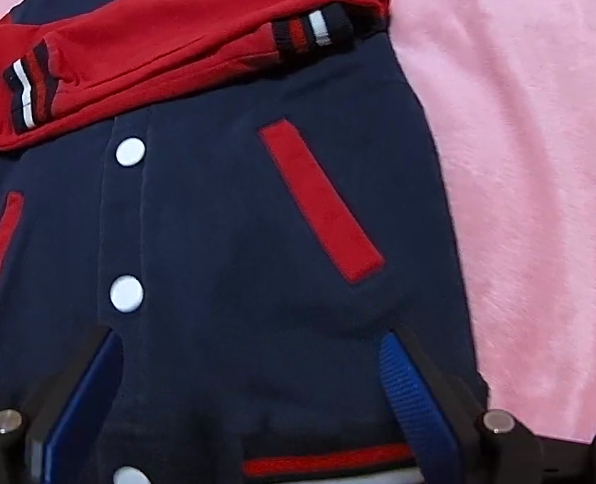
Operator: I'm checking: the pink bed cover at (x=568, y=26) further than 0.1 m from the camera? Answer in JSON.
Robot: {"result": true}
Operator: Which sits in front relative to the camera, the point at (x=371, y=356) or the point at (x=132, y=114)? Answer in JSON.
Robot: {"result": "point at (x=371, y=356)"}
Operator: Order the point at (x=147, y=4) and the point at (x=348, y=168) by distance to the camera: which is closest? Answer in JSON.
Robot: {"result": "point at (x=348, y=168)"}
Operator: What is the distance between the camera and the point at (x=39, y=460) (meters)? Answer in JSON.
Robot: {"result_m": 0.065}
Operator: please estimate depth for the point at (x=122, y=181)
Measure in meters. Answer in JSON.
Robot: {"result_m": 0.208}
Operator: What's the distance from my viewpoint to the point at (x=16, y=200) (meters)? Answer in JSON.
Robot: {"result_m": 0.220}
